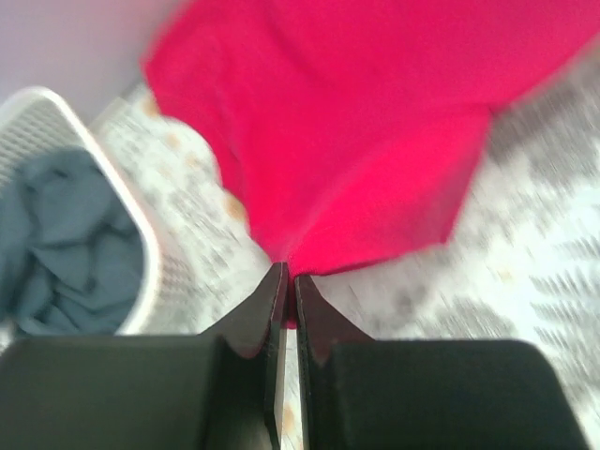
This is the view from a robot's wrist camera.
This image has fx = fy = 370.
Depth to the spot at (62, 139), please. [m] Leave out the unit. 0.462
Depth to the spot at (342, 80), please. [m] Leave out the unit. 0.354
Depth to the spot at (317, 60), please. [m] Leave out the unit. 0.368
Depth to the spot at (369, 14), please. [m] Leave out the unit. 0.345
